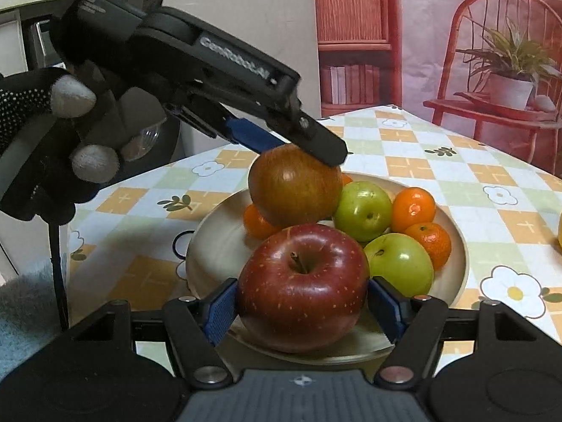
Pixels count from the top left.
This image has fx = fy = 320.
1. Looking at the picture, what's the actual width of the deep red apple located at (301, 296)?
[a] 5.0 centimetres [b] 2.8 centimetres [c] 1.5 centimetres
[a] 5.0 centimetres
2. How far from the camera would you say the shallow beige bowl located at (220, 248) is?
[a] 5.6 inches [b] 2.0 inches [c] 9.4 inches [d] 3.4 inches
[c] 9.4 inches
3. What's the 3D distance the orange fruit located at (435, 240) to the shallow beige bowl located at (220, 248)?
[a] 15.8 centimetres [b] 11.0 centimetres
[a] 15.8 centimetres
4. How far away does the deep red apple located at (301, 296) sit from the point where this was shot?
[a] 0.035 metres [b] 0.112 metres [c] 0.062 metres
[b] 0.112 metres
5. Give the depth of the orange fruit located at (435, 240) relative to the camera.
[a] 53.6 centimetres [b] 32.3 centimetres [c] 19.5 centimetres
[c] 19.5 centimetres
